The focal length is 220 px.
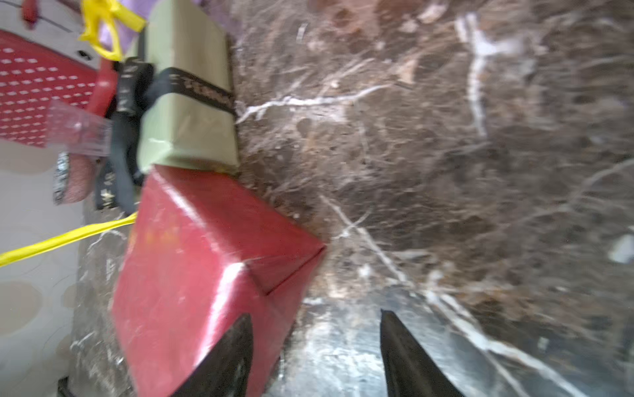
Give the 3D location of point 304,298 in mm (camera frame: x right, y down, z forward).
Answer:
(-8, 74, 173)

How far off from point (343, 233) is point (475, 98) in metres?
0.11

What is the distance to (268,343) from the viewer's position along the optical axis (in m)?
0.15

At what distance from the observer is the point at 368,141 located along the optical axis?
157mm

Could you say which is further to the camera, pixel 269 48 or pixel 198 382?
pixel 269 48

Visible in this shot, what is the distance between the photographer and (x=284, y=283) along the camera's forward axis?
137mm

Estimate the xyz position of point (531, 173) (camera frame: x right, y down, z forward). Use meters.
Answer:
(0.106, -0.010, 0.108)

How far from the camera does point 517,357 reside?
10.5 centimetres

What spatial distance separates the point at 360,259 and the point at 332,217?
0.03 m

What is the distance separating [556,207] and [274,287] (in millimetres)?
146

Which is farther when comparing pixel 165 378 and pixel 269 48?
pixel 269 48

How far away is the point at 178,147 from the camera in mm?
181

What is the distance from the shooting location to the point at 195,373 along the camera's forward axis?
64 millimetres

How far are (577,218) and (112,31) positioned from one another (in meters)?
0.46

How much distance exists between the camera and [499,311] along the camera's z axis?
11.0 cm

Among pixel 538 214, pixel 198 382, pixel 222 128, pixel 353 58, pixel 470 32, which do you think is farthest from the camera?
pixel 222 128

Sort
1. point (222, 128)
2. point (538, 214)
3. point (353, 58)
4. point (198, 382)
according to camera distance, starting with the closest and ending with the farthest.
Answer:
point (198, 382) < point (538, 214) < point (353, 58) < point (222, 128)

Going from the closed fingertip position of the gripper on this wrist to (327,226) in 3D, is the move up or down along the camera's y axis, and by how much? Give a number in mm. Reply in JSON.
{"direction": "up", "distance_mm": 29}

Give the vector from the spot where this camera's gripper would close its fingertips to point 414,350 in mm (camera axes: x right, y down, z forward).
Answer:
(31, -5, -24)

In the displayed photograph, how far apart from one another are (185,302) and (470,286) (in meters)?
0.16

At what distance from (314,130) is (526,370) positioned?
0.585ft

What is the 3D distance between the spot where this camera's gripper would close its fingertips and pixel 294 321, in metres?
0.09

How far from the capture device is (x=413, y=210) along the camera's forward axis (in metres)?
0.14

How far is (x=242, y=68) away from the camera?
0.24 meters

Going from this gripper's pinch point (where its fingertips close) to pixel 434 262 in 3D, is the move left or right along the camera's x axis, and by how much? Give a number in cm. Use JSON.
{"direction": "right", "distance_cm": 6.8}

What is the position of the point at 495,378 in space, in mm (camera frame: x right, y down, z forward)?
(88, 83, 109)

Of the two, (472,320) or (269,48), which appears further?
(269,48)
